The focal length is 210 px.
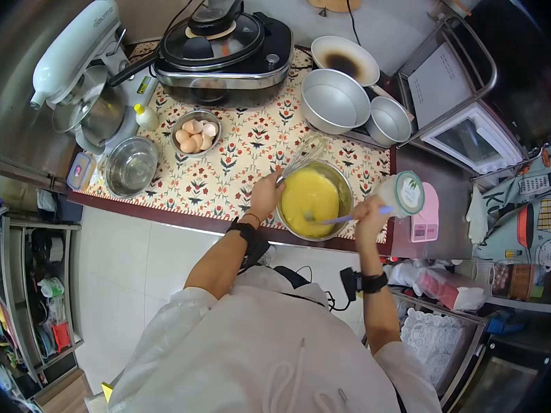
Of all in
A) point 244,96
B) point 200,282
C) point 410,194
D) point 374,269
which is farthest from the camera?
point 244,96

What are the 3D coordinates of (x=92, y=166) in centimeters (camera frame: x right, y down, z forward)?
(-62.2, -13.6, 51.3)

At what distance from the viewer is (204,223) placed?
1.874ft

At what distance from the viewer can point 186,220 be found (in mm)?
563

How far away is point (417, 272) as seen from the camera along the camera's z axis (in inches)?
41.27

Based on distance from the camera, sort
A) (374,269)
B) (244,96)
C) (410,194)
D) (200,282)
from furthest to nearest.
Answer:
(244,96) → (410,194) → (374,269) → (200,282)

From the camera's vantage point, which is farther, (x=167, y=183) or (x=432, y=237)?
(x=432, y=237)

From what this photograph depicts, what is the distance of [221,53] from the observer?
17.85 inches

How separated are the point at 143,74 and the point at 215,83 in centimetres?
29.9

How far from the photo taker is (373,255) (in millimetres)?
365

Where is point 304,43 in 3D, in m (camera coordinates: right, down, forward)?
(0.127, -0.690, 0.691)

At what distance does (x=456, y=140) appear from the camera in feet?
2.149

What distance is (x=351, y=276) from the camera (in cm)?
38.8

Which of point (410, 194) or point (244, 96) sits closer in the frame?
point (410, 194)

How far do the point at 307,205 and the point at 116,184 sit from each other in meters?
0.572

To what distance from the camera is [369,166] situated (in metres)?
0.648

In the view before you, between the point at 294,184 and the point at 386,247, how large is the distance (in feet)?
1.230

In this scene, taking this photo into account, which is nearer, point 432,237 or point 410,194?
point 410,194

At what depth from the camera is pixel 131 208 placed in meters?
0.538

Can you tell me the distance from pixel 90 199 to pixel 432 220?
4.032 feet

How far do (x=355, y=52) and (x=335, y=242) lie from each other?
0.707 m

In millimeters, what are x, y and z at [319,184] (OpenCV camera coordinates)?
(126, -63, 588)

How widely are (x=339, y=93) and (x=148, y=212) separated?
713 millimetres
